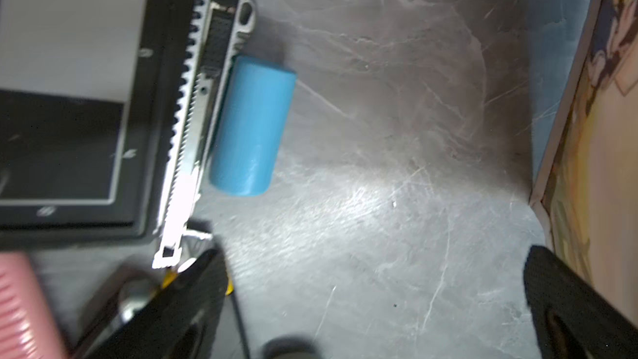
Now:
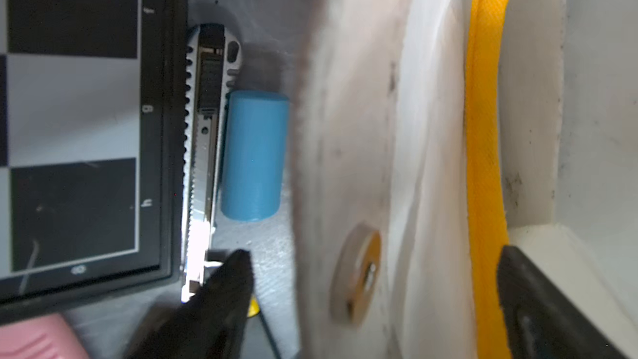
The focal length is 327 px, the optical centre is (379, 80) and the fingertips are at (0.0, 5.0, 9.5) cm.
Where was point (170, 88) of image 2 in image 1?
[173, 36]
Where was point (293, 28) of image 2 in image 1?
[312, 2]
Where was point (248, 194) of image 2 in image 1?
[240, 166]
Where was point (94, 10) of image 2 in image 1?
out of view
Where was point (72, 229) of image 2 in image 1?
[46, 166]
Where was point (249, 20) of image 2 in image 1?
out of view
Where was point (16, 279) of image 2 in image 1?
out of view
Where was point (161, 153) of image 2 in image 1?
[152, 103]
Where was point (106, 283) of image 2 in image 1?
[73, 231]
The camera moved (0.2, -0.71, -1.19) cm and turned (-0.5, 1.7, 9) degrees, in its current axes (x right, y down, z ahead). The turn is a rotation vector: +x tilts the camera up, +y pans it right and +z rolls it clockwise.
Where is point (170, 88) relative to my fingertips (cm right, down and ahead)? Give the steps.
Same point in image 1: (173, 36)
Lens distortion: small, but non-square pixels can throw off triangulation
Depth by eye ≈ 13.1 cm
Right of the camera = (x − centre x) × depth ÷ focal length = (170 − 379) × 13.1 ÷ 327 = -8.4 cm
Down from the camera = (y − centre y) × depth ÷ focal length = (88 − 80) × 13.1 ÷ 327 = 0.3 cm
Offset = (right, down, depth) − fingertips = (-8.4, 0.3, 13.1) − (0.0, 5.0, 9.5) = (-8.4, -4.7, 3.6) cm
Between the fingers? no
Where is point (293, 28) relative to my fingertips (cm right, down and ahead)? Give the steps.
Same point in image 1: (312, 2)
Lens distortion: small
Corrected for the turn = (312, 2) rotated by (0.5, -1.7, -9) degrees = (290, 11)
Parallax in y = 11 − 28 = -17 px
Pixels from centre = 11 − 80 = -69 px
Depth = (focal length × move down − pixels from centre × move ahead) ÷ parallax = (327 × (-0.71) − (-69) × (-1.19)) ÷ (-17) = (-232.17 − 82.11) ÷ (-17) = -314.28 ÷ (-17) = 18.5 cm
Right of the camera ≈ -4.9 cm
Down from the camera ≈ -2.7 cm
Offset = (right, down, depth) − fingertips = (-4.9, -2.7, 18.5) − (0.0, 5.0, 9.5) = (-4.9, -7.7, 9.0) cm
Between the fingers? no
